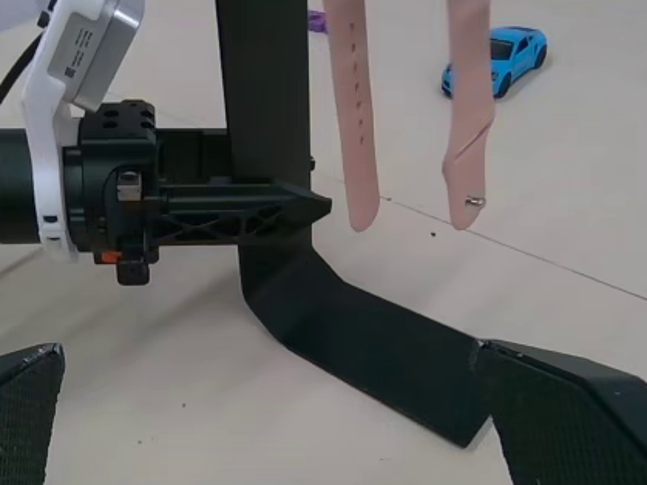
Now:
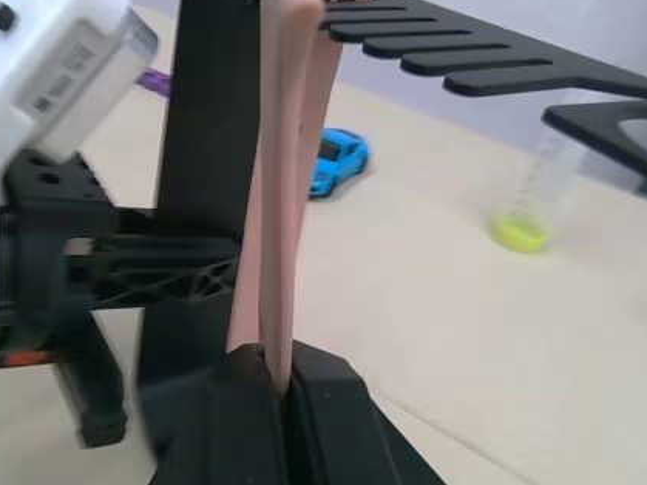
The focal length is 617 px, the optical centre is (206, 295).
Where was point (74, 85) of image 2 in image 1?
moved
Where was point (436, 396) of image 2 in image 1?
[618, 264]
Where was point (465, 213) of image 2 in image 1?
out of view
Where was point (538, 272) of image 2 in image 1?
out of view
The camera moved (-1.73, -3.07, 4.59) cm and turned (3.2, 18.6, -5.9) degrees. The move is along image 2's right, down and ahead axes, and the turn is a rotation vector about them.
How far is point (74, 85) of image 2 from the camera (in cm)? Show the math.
Same point in image 1: it moved, so can't triangulate
Depth by eye ≈ 13.8 cm
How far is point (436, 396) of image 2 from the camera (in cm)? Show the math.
Same point in image 1: (618, 264)
Lens distortion: small
With the camera's turn undone = (618, 264) rotated by (-3.2, -18.6, 5.9) degrees = (372, 328)
Disparity in y = 328 - 396 = -68 px
Pixels from centre = 328 - 295 = 33 px
Depth = (focal length * move down - pixels from centre * move ahead) / disparity = (617 * (-3.07) - 33 * 4.59) / (-68) = (-1894.19 - 151.47) / (-68) = -2045.66 / (-68) = 30.1 cm
